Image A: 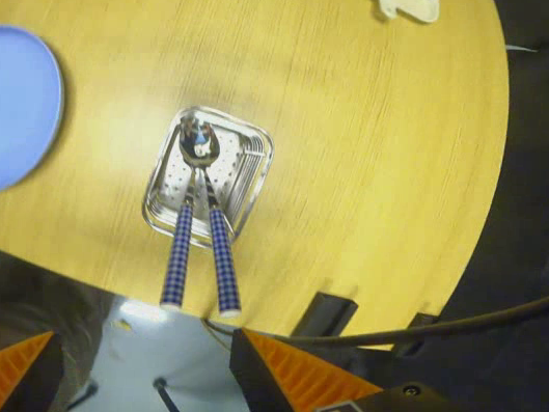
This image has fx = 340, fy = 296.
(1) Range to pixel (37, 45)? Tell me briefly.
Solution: Somewhere near 24.6 centimetres.
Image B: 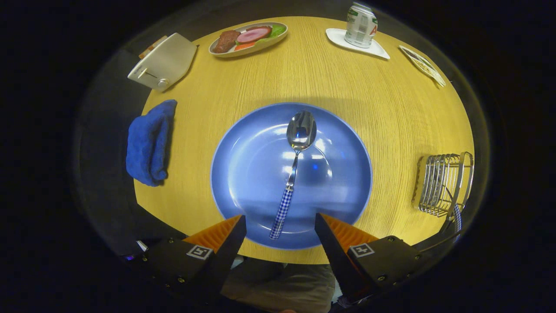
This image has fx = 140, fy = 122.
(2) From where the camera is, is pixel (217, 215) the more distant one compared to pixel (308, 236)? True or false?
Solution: True
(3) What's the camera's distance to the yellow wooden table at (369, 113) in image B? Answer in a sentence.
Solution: It's roughly 17.2 centimetres from the lens.
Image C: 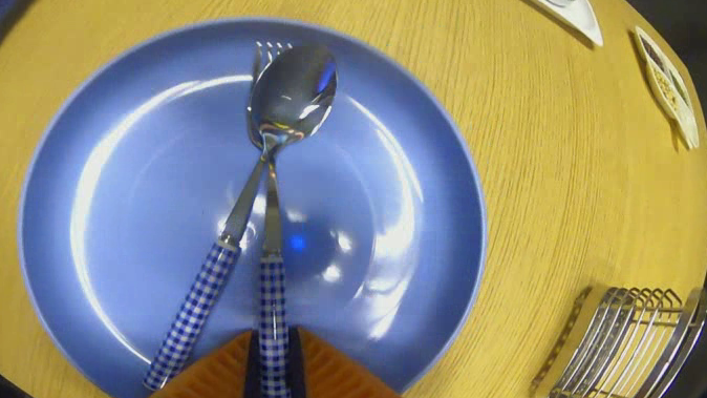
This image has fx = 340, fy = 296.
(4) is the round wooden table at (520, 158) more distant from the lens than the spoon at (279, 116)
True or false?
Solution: True
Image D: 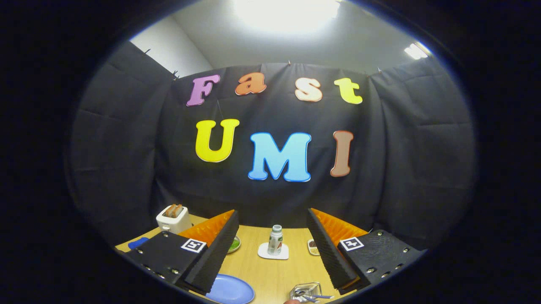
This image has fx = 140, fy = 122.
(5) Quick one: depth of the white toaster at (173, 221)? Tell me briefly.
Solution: Roughly 42.6 centimetres.
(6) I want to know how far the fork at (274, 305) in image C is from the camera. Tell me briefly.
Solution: 13.3 centimetres from the camera.
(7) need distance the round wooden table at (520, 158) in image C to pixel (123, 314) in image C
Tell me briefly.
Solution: Somewhere around 23.6 centimetres.
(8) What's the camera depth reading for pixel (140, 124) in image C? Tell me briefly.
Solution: Close to 13.4 centimetres.
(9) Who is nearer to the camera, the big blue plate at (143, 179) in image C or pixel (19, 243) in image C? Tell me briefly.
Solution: Pixel (19, 243) in image C, by the look of it.
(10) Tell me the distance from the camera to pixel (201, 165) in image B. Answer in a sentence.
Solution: It's about 21.7 centimetres away.
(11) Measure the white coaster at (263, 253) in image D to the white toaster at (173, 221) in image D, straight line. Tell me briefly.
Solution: Estimated: 43.8 centimetres.
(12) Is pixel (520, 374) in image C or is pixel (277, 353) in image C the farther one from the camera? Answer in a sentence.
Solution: Pixel (520, 374) in image C is farther.
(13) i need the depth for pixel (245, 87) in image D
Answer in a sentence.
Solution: It's 85.0 centimetres away.
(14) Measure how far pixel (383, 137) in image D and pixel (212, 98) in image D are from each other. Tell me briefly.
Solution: Straight line: 128.6 centimetres.
